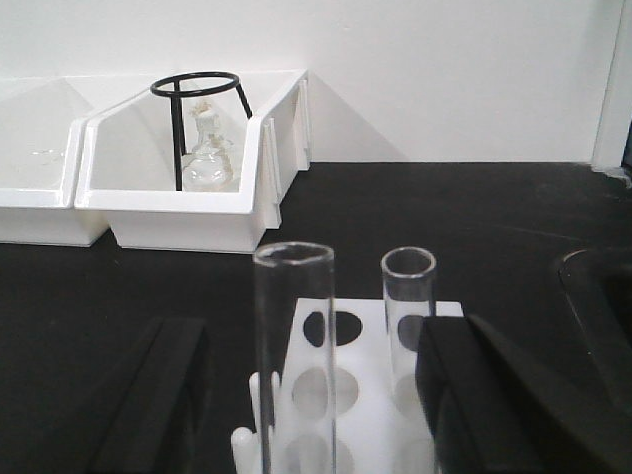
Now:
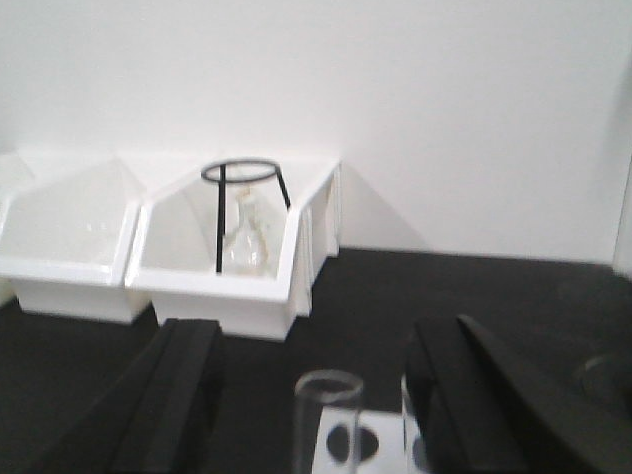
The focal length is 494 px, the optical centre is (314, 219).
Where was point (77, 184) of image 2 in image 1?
[19, 107]
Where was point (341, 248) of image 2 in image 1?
[312, 162]
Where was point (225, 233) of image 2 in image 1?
[185, 151]
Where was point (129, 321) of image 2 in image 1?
[86, 243]
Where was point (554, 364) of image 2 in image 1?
[532, 260]
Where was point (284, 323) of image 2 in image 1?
[252, 235]
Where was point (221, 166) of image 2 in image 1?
[175, 81]
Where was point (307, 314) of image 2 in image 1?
[277, 227]
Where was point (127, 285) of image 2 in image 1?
[77, 206]
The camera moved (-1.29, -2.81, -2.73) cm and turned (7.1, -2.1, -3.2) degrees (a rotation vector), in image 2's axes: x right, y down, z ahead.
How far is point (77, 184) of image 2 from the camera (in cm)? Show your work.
In image 1: (19, 107)
Lens distortion: small
Without the rotation = (19, 107) rotated by (-7.1, 2.1, 3.2) degrees = (54, 157)
Parallax in y = 157 - 184 = -27 px
Pixels from centre = 157 - 219 = -62 px
Depth = (focal length * move down - pixels from centre * move ahead) / parallax = (494 * (-2.81) - (-62) * (-2.73)) / (-27) = (-1388.14 - 169.26) / (-27) = -1557.4 / (-27) = 57.7 cm
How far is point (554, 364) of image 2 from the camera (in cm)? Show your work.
In image 1: (532, 260)
Lens distortion: small
Without the rotation = (532, 260) rotated by (-7.1, 2.1, 3.2) degrees = (554, 337)
Parallax in y = 337 - 364 = -27 px
Pixels from centre = 337 - 219 = 118 px
Depth = (focal length * move down - pixels from centre * move ahead) / parallax = (494 * (-2.81) - 118 * (-2.73)) / (-27) = (-1388.14 - (-322.14)) / (-27) = -1066 / (-27) = 39.5 cm
